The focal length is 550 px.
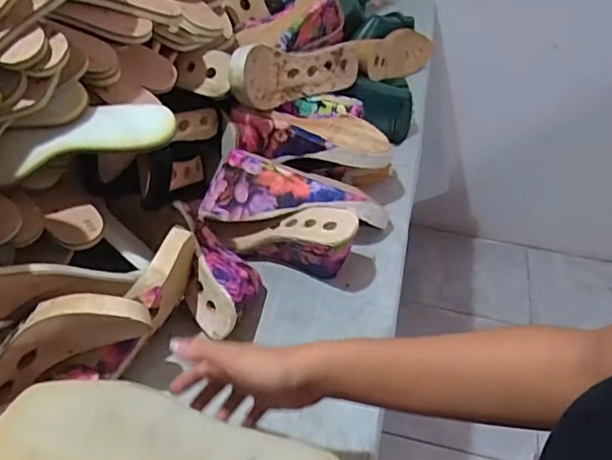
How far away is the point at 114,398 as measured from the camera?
0.40 metres

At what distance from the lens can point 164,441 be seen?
383mm

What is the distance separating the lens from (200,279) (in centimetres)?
61.7

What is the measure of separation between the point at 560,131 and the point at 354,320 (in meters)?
1.20

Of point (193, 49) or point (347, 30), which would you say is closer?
point (193, 49)

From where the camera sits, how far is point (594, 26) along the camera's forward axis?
1.26 m

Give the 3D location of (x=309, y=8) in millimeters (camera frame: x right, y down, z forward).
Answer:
(5, -326, 800)

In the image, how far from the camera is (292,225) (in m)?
0.67

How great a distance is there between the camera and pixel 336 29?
86.8 centimetres

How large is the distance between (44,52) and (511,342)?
0.47m

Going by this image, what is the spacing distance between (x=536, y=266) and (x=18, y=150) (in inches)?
62.67

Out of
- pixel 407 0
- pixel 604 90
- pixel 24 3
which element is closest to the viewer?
pixel 24 3

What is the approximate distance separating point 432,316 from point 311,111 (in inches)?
39.13

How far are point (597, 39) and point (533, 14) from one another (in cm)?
19.5

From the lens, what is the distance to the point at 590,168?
5.516 feet

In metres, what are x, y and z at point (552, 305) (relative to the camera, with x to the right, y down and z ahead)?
(0.757, 0.232, 1.673)

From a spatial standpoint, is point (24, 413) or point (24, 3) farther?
point (24, 3)

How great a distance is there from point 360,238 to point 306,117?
182 millimetres

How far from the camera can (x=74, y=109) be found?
0.55 metres

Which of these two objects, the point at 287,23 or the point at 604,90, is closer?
the point at 287,23

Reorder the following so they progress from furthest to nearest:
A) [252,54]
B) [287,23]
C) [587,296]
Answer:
[587,296] > [287,23] > [252,54]

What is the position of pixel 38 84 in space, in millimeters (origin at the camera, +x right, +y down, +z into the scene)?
(-252, -138, 514)

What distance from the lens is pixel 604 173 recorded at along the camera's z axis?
167.2 cm
